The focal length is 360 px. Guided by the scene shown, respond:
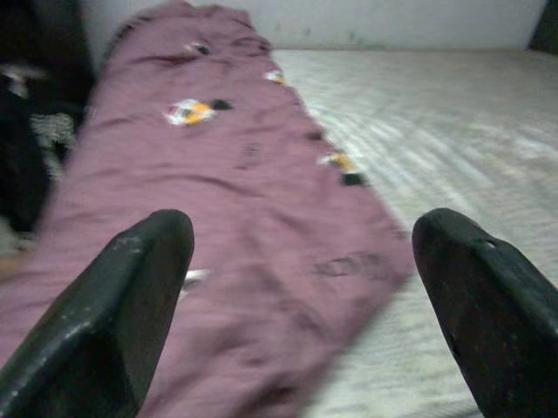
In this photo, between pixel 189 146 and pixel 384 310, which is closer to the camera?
pixel 384 310

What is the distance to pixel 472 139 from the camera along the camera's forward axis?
2.364ft

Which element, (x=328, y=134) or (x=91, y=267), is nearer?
(x=91, y=267)

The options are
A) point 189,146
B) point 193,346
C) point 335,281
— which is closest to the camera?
point 193,346

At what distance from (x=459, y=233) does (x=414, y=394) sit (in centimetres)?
25.7

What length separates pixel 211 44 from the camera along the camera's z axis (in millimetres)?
1054

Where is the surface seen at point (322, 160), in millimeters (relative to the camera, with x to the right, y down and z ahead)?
(63, -76, 553)

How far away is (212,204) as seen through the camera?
45.7 centimetres

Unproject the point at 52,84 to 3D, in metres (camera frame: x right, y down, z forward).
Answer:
(-0.607, -0.330, 0.929)

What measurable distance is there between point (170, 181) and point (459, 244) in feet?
1.53

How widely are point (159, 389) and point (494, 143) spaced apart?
0.75 meters

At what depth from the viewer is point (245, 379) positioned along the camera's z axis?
0.727 ft

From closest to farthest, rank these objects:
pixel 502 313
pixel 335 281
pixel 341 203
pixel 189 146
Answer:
pixel 502 313 → pixel 335 281 → pixel 341 203 → pixel 189 146

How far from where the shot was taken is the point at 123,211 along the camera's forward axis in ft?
1.44

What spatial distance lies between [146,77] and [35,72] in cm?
31.2

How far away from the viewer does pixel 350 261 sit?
12.73 inches

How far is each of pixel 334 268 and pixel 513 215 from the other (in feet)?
1.14

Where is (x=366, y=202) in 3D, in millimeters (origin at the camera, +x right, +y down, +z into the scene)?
(112, -9, 467)

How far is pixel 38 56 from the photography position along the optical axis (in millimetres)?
887

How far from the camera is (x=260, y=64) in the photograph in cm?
100.4

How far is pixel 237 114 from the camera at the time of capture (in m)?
0.71

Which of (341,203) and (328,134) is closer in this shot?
(341,203)

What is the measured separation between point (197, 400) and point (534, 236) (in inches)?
18.41
